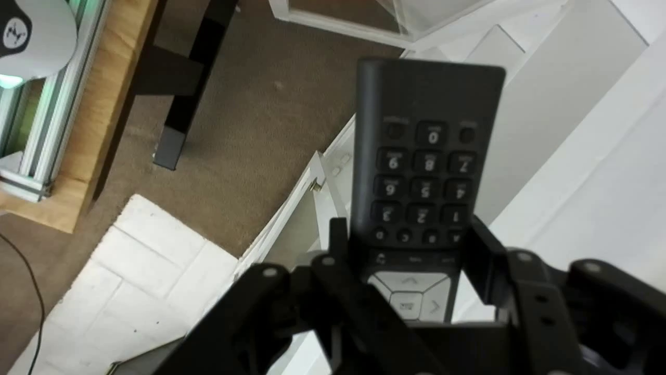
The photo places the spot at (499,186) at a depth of 648 mm.
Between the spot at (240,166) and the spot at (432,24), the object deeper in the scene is the spot at (240,166).
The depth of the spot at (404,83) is 123 mm.
